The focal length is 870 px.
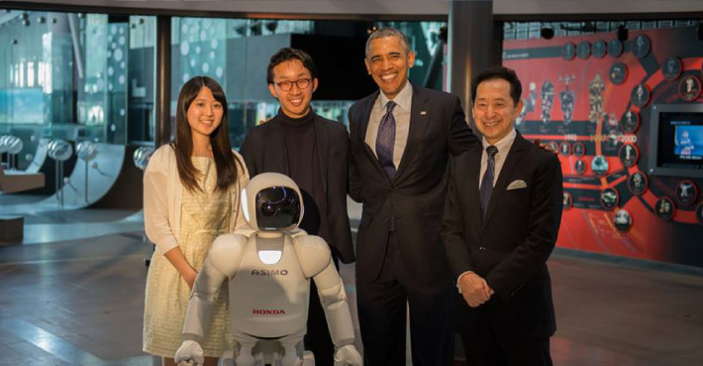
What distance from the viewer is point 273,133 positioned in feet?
11.9

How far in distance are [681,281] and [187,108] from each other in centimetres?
641

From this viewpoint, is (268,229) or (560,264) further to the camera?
(560,264)

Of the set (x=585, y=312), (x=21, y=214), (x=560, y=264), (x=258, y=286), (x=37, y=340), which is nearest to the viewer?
(x=258, y=286)

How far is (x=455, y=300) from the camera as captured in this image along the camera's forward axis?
3.27 metres

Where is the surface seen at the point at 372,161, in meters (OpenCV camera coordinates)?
(0.09, -0.09, 3.69)

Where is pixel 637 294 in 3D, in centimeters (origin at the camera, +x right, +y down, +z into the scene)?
(255, 99, 774)

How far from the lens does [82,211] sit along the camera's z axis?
13.8m

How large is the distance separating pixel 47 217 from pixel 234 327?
420 inches

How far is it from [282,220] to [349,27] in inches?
426

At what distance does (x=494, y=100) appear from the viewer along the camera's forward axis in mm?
3127

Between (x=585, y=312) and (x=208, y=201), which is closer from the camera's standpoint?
(x=208, y=201)

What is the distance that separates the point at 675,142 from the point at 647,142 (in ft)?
1.16

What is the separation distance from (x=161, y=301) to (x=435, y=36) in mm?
10084

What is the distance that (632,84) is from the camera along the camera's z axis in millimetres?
9555

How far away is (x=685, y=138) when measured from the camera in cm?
909

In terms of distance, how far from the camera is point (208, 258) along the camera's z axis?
3117 mm

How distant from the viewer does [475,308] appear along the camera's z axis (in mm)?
3170

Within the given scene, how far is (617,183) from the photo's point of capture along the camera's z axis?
9.78 m

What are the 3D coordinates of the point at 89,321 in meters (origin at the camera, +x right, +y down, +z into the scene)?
(-1.91, 1.01, 6.34)

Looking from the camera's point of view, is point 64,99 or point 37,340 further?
point 64,99

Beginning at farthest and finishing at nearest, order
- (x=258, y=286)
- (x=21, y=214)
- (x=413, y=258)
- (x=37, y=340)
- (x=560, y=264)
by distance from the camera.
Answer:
(x=21, y=214), (x=560, y=264), (x=37, y=340), (x=413, y=258), (x=258, y=286)

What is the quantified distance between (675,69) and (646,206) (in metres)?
1.51
